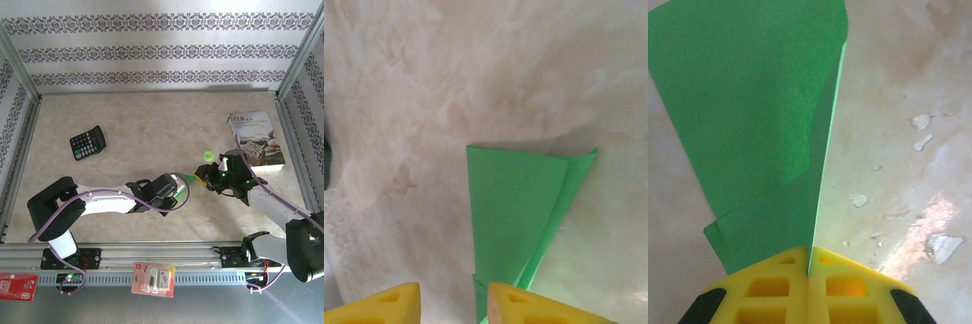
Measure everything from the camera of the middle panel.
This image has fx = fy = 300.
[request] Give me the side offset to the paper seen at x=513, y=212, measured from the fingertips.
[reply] 35 mm right
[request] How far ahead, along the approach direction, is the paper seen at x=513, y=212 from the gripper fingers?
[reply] 81 mm
